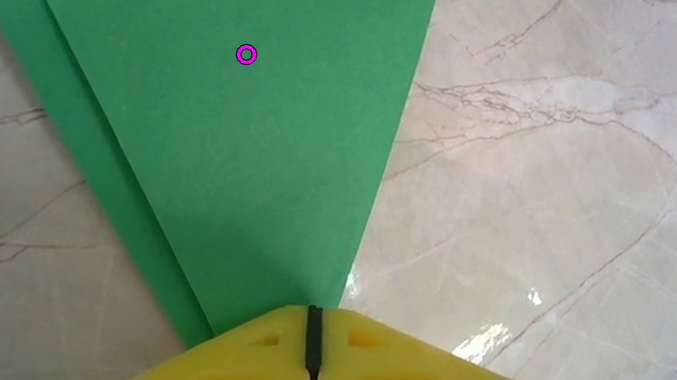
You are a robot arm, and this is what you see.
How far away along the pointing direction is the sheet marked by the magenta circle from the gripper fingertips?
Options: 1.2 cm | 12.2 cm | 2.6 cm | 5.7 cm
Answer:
1.2 cm
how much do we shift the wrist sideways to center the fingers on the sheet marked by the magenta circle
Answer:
1.0 cm to the left.
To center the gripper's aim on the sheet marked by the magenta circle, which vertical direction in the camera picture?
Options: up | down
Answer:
up
